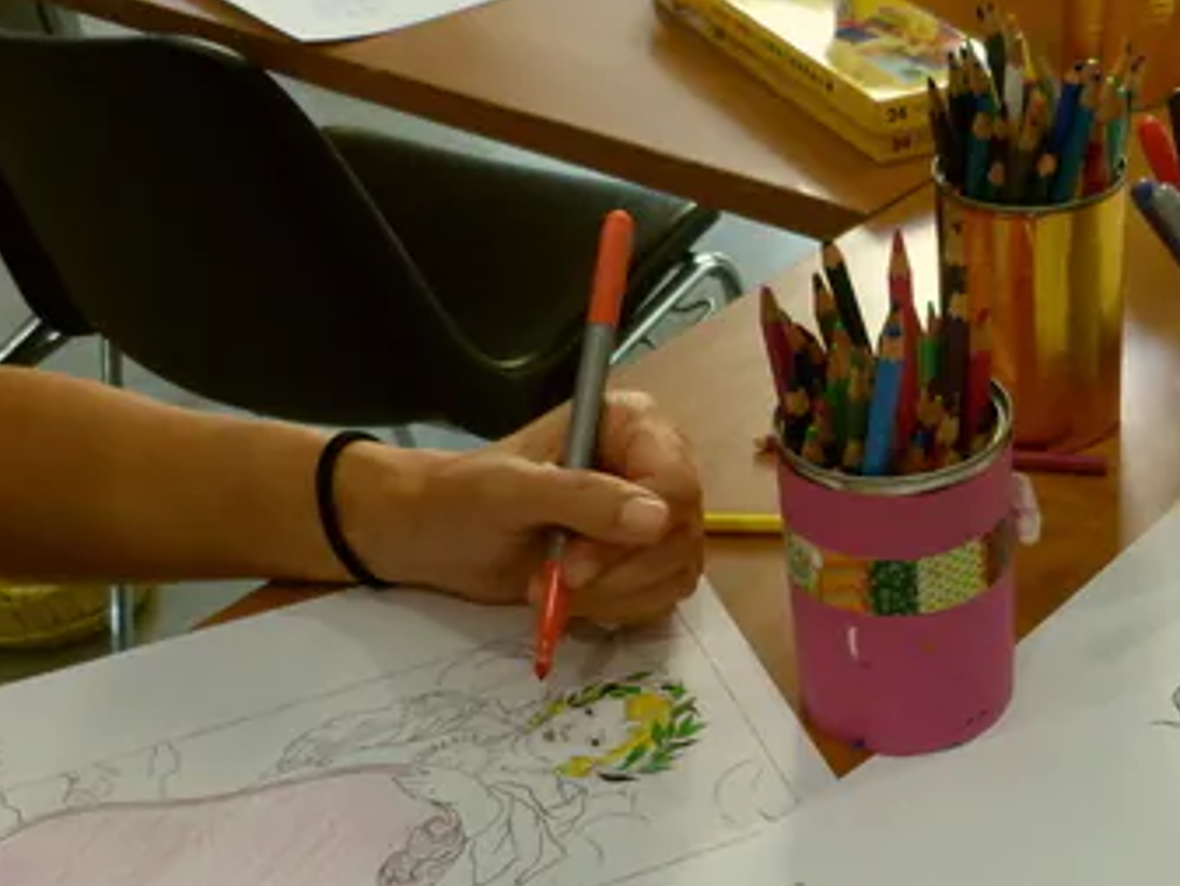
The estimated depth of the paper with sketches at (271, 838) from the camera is 27.4in.
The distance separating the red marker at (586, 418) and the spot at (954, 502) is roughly 6.2in.
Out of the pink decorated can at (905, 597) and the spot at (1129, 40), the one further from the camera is the spot at (1129, 40).
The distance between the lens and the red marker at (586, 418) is 29.7in.
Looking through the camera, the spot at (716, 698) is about 28.8in away.
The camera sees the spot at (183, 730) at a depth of 28.8in.
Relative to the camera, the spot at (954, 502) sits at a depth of 25.9in.
